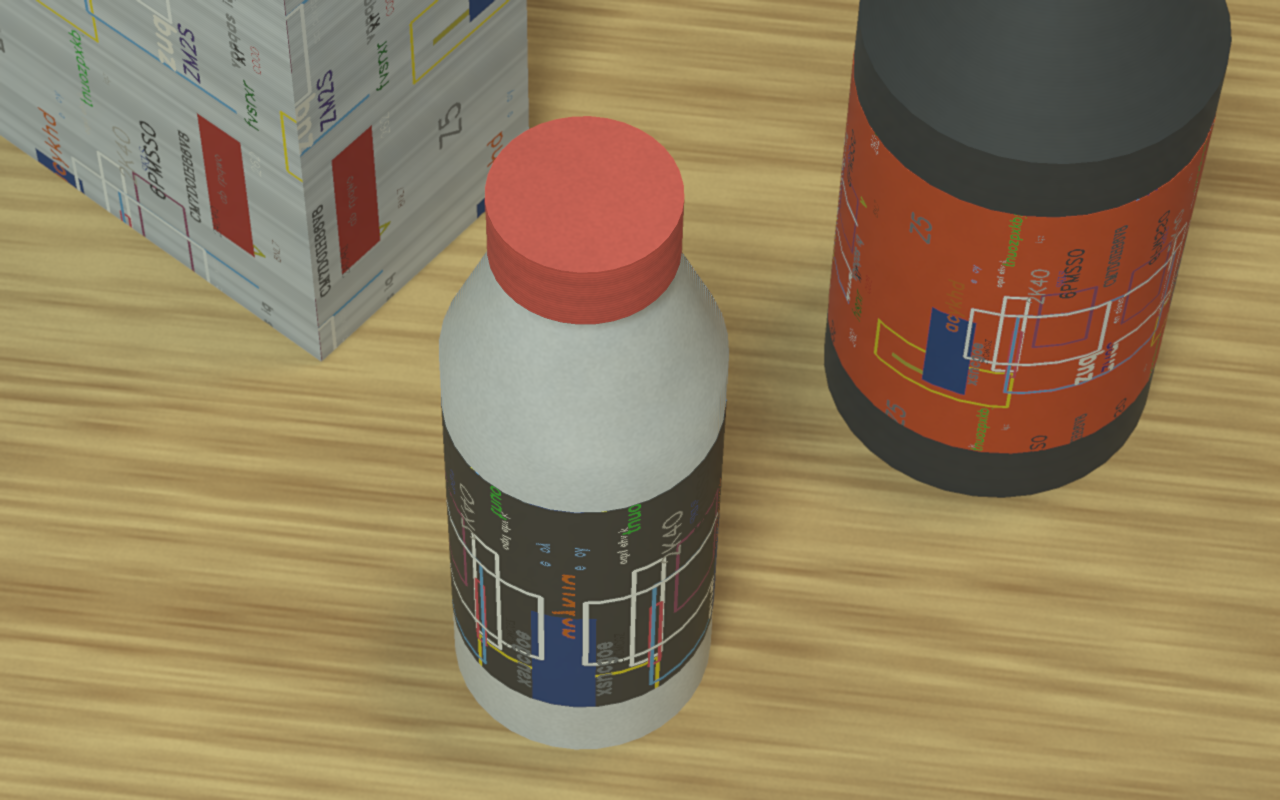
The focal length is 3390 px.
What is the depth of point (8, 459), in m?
0.634
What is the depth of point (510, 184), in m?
0.509
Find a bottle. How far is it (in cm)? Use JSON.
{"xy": [583, 441], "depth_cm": 52.4}
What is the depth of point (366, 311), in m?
0.651
